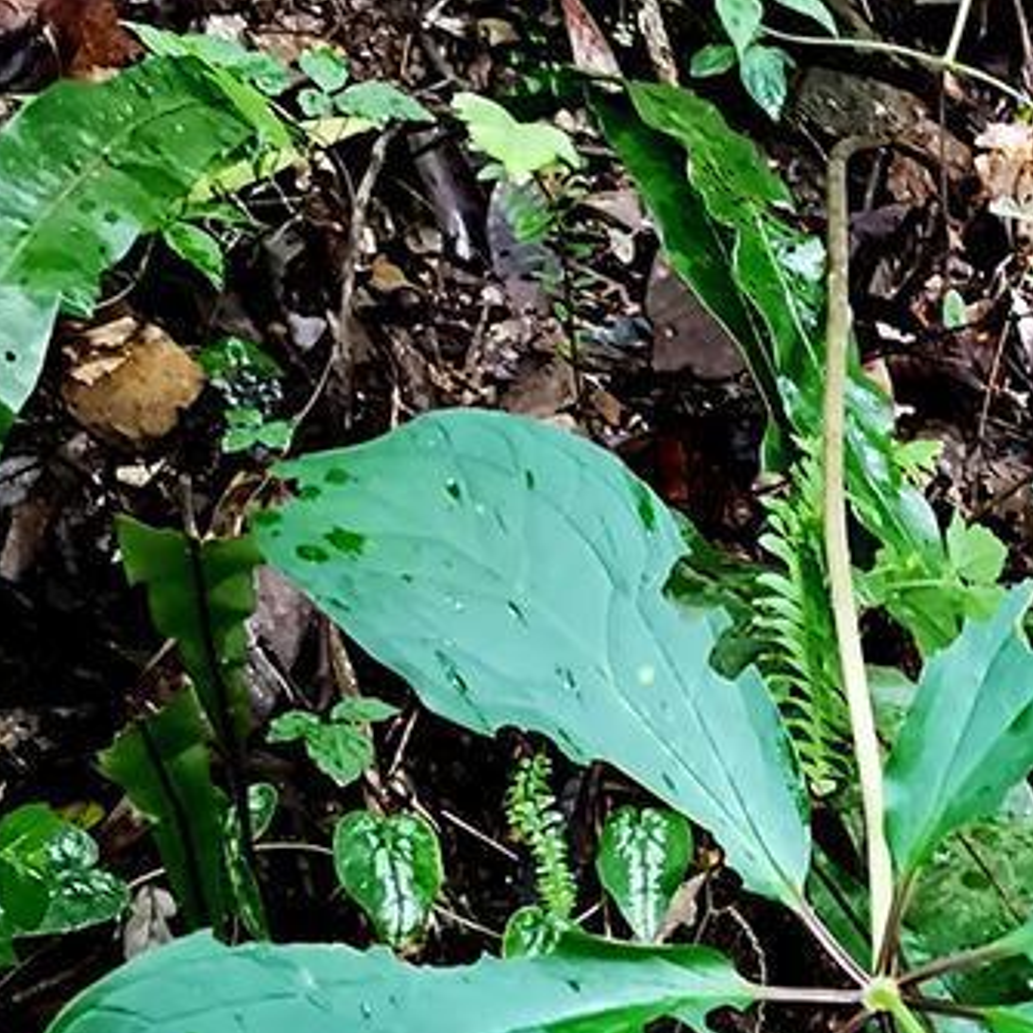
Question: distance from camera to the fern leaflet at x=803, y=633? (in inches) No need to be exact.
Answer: 19 in

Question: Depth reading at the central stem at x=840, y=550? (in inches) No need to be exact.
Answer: 19 in

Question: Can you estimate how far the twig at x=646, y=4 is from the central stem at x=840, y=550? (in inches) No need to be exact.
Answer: 9 in

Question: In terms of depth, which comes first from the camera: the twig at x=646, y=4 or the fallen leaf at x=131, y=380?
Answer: the fallen leaf

